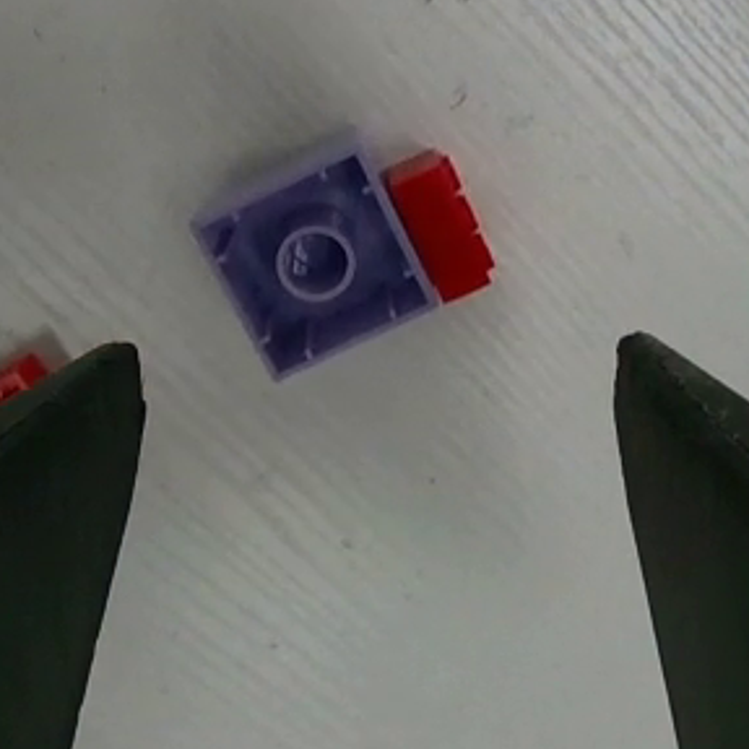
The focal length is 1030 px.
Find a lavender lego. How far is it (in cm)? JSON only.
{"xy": [308, 248], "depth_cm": 17.8}
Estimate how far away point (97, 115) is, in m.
0.186
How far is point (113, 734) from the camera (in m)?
0.220
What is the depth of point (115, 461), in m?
0.136
